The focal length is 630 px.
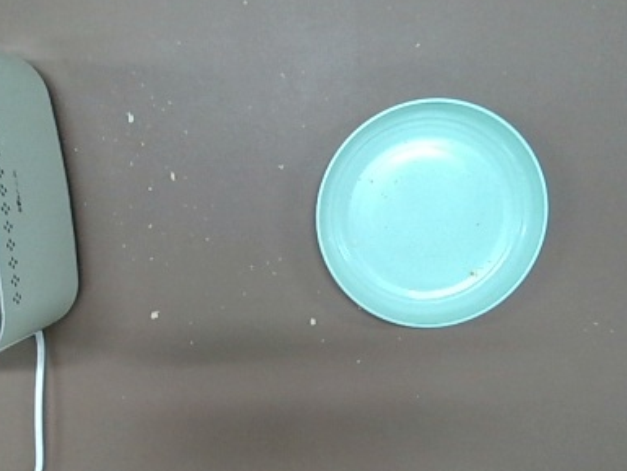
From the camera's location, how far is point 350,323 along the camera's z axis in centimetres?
59.4

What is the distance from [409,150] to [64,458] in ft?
1.477

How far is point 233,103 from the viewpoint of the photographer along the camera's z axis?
1.884 ft

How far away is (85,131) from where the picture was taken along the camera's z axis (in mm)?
573

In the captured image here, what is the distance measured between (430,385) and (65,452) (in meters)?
0.368

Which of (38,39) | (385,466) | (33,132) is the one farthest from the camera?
(385,466)

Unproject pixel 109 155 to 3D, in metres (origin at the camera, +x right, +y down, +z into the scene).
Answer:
(-0.188, -0.074, 0.575)

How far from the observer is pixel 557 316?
598 millimetres

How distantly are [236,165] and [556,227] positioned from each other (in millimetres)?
291

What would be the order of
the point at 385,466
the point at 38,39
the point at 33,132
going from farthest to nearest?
the point at 385,466 > the point at 38,39 > the point at 33,132

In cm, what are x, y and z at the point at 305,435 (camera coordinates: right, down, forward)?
(-0.8, 19.5, 60.4)

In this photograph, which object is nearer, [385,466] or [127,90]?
[127,90]

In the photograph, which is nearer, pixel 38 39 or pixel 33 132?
pixel 33 132

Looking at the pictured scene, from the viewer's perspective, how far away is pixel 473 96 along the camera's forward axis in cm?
57.8

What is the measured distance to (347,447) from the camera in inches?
23.83

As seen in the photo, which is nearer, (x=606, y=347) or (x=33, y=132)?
(x=33, y=132)

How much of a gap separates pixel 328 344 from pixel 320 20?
0.953 ft

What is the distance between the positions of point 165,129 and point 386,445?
1.197 ft

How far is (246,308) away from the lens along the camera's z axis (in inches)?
23.26

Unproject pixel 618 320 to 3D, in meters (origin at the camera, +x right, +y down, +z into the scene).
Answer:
(0.275, 0.078, 0.599)

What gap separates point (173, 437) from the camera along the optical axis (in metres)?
0.601

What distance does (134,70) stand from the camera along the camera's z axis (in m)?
0.570

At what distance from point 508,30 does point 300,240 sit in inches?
9.91
